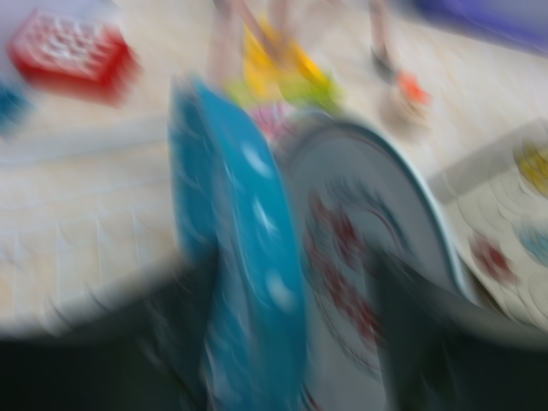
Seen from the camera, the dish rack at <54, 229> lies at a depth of 33.9 centimeters.
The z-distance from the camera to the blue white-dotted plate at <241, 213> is 11.4 centimeters.
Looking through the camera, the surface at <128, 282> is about 32.0 centimeters away.
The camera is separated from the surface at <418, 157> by 39.4 centimeters.
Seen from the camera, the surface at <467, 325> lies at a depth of 6.8 centimeters.
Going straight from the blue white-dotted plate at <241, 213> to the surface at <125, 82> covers 37.3 centimeters.
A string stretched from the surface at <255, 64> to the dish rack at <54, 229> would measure 26.8 centimeters.
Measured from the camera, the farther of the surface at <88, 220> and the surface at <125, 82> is the surface at <125, 82>.
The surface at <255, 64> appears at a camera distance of 42.5 centimeters.
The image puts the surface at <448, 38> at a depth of 48.9 centimeters.
